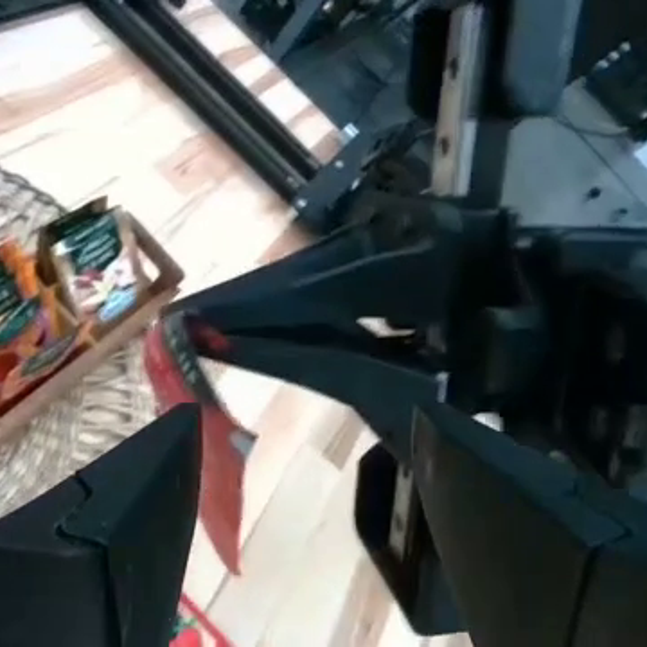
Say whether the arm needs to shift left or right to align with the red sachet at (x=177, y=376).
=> Left
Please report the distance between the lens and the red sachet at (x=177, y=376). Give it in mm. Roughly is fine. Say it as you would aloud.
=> One hundred thirty-seven millimetres
